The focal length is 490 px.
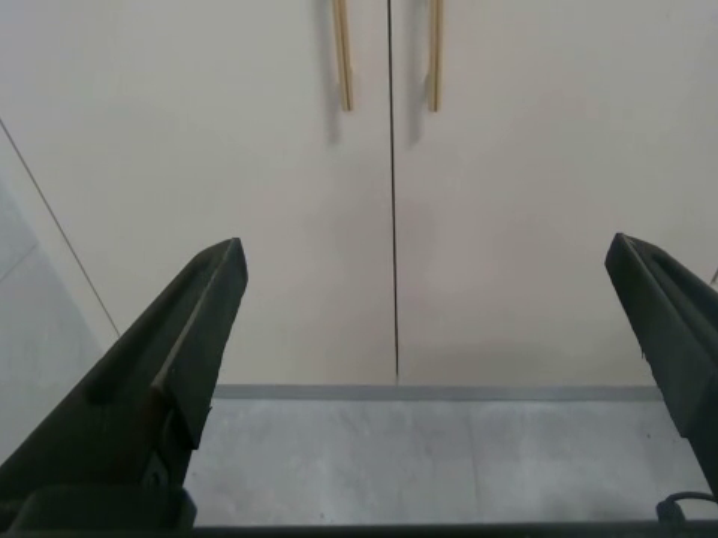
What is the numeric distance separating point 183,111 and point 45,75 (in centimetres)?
12.6

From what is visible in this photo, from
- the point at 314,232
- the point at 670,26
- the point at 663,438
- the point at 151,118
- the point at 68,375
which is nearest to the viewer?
the point at 670,26

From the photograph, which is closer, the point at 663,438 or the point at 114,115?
the point at 114,115

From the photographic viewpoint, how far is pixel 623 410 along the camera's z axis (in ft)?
2.62

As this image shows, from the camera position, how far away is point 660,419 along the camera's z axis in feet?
2.58

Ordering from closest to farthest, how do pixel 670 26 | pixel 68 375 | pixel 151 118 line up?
pixel 670 26, pixel 151 118, pixel 68 375

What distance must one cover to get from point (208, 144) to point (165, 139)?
1.73 inches

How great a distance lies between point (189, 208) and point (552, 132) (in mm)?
400

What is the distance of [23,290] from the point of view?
1.915ft

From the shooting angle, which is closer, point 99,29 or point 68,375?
point 99,29

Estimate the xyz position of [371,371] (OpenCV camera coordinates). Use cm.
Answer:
(1.8, 15.5, 72.4)

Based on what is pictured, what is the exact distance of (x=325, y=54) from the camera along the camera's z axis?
1.445ft

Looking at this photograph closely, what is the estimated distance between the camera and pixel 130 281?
2.061 ft

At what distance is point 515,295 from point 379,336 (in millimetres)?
195

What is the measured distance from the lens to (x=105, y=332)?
2.278ft

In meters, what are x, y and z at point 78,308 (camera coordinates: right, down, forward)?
(-0.377, 0.054, 0.668)

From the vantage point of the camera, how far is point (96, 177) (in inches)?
21.09

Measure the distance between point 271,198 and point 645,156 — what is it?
1.320ft

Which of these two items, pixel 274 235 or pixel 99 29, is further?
pixel 274 235

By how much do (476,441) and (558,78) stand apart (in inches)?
22.39

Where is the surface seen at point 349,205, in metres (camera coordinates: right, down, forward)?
(-0.011, -0.070, 0.542)

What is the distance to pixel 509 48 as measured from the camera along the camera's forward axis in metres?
0.43

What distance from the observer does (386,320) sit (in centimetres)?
65.4
